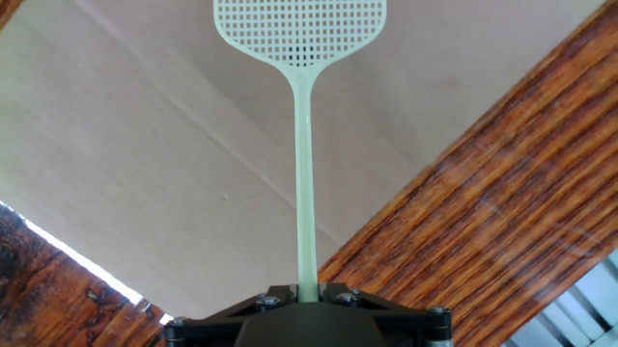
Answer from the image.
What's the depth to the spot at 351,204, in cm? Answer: 35.1 centimetres
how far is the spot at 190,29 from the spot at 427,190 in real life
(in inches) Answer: 8.6 inches
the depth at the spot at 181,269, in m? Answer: 0.354 metres
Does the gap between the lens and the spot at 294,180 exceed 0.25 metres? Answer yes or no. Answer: yes
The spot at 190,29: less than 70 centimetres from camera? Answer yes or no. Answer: yes
